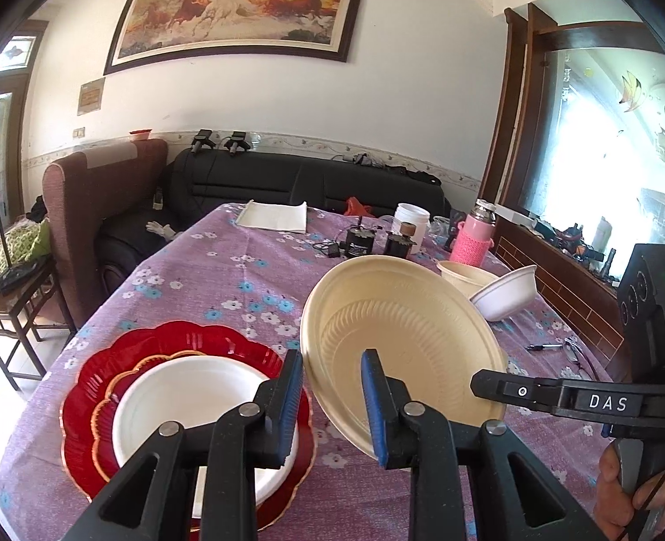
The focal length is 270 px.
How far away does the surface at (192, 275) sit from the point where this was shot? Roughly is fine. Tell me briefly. It's about 389 mm away.
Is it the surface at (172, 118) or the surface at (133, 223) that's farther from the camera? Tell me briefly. The surface at (172, 118) is farther.
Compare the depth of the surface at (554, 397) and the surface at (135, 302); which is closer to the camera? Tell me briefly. The surface at (554, 397).
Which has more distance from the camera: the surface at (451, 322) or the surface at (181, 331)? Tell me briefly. The surface at (181, 331) lies farther out.
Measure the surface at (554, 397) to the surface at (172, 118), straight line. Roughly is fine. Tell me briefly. About 2192 mm apart.
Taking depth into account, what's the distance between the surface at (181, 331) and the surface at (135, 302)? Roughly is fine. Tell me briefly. Straight line: 135 mm.
